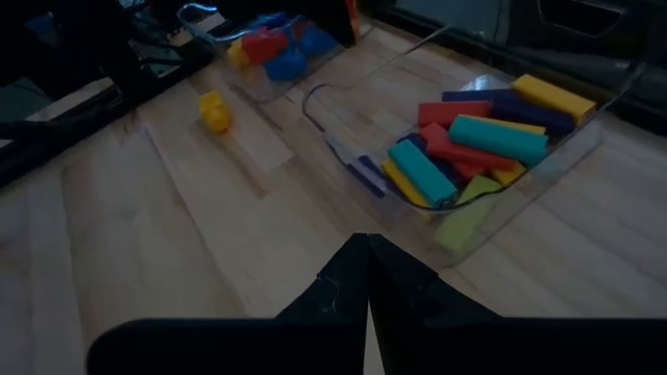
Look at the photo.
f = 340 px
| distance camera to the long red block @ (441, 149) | 310 mm. |
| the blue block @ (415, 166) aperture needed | 25 mm. |
